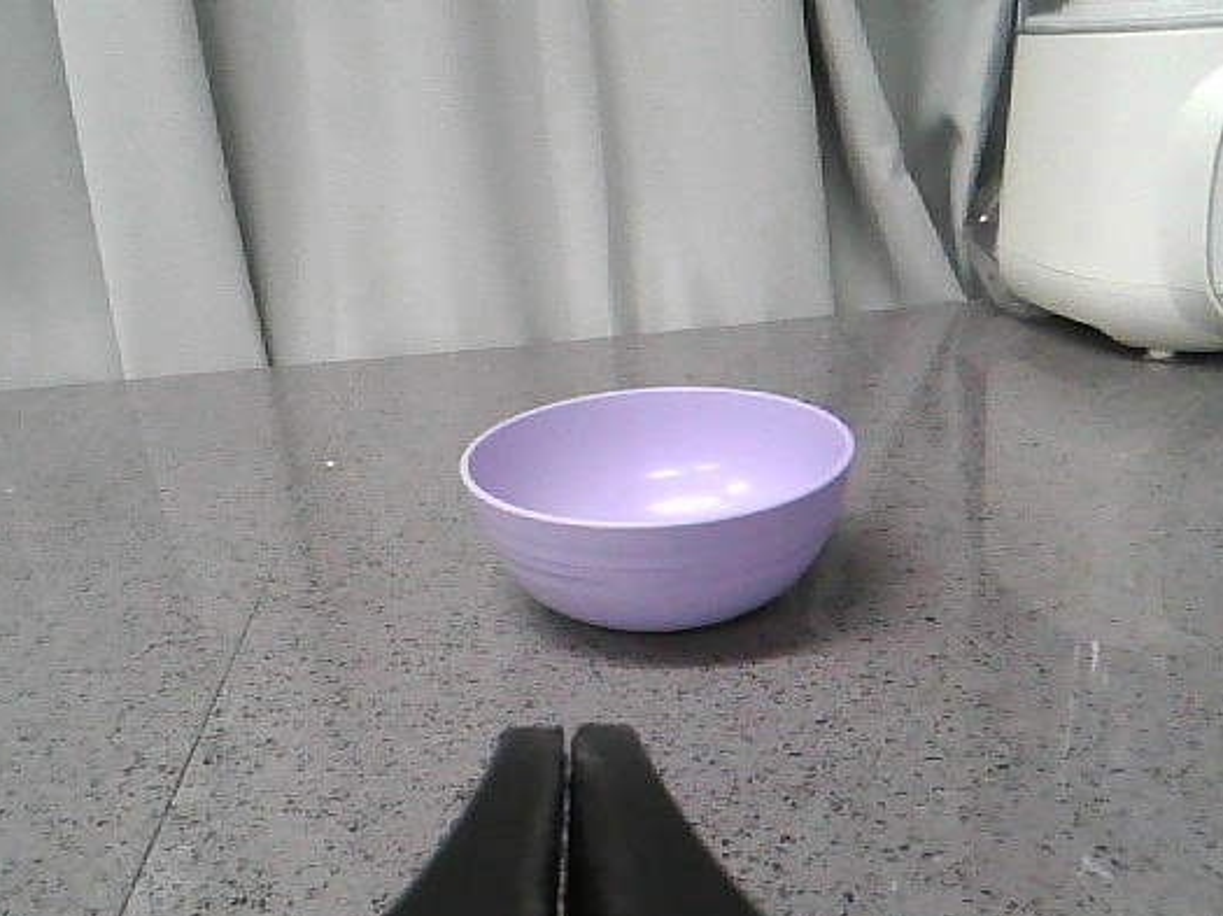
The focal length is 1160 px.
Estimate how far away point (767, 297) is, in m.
0.778
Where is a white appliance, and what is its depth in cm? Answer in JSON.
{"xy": [1165, 175], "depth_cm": 56.8}
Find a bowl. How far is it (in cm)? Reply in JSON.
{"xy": [662, 499], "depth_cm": 44.9}
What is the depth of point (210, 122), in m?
0.705
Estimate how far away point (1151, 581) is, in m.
0.402
